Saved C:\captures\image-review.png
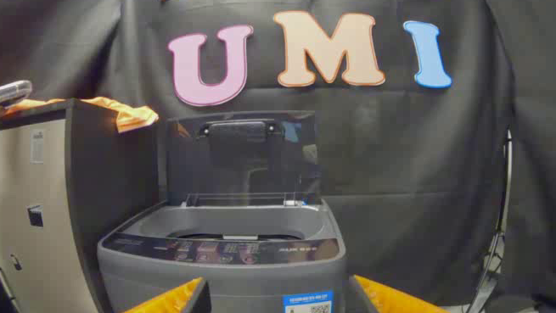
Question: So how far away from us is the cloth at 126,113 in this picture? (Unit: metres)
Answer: around 0.499 m

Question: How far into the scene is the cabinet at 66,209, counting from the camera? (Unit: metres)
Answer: around 0.361 m

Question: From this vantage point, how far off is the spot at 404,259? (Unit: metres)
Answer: around 0.920 m

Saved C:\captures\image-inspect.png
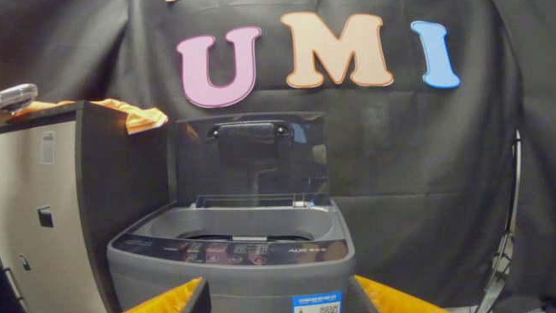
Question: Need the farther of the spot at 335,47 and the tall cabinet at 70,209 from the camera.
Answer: the spot at 335,47

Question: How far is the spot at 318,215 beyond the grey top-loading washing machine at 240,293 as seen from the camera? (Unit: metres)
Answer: around 0.248 m

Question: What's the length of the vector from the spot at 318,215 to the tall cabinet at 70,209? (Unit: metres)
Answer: around 0.513 m

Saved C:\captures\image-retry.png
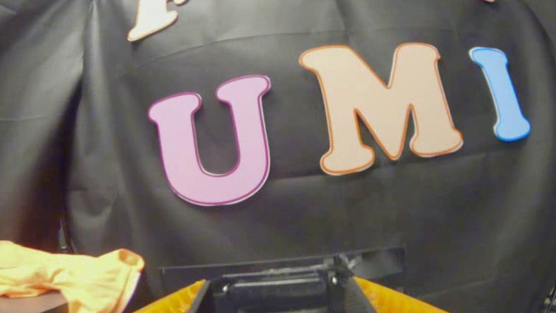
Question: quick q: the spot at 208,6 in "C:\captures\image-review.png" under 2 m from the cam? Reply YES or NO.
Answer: YES

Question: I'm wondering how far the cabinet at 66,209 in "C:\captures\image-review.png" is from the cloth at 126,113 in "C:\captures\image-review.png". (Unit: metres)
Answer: around 0.248 m

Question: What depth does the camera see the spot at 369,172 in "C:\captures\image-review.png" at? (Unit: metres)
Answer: around 0.900 m

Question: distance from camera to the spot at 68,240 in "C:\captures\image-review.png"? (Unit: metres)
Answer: around 0.366 m

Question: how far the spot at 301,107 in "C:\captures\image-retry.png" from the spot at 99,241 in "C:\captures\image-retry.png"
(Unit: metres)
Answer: around 0.642 m

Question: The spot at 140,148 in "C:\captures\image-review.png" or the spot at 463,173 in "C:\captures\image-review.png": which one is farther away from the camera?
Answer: the spot at 463,173 in "C:\captures\image-review.png"

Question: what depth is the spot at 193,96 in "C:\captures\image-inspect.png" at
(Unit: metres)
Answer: around 0.910 m

